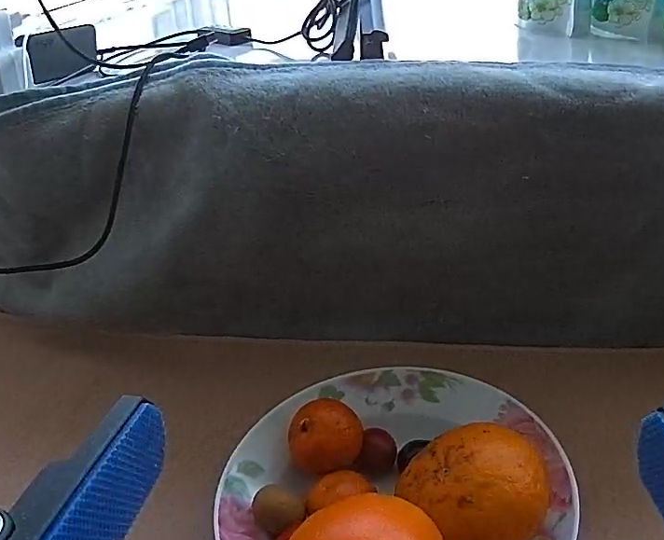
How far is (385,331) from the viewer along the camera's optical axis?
1.223ft

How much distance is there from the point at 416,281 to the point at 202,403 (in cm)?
16.1

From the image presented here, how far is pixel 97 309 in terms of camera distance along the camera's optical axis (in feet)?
1.293

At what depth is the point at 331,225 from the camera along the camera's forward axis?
12.70 inches

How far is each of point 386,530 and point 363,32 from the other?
0.262 metres

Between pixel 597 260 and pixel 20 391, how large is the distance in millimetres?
413

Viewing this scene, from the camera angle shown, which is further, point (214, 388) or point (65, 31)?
point (65, 31)

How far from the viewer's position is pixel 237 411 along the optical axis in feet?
1.173

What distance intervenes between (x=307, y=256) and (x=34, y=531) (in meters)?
0.272

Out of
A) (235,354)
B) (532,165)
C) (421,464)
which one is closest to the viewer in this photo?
(421,464)

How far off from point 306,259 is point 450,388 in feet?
0.370

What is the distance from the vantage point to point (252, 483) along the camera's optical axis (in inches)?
11.35

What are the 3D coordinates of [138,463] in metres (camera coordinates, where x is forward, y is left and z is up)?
(0.103, 0.038, -0.037)

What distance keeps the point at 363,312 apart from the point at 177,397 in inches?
5.45

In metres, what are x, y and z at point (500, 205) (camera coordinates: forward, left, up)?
(0.299, -0.090, 0.035)

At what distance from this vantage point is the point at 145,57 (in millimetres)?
405

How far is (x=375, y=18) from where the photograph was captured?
32.0cm

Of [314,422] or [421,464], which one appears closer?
[421,464]

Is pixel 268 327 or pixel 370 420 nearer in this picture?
pixel 370 420

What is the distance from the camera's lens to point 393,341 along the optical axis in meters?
0.378

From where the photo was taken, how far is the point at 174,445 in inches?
13.41

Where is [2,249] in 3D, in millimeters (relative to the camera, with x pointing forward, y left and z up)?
(405, 264, 13)

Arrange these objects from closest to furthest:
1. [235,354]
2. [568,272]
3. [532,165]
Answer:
[532,165] < [568,272] < [235,354]
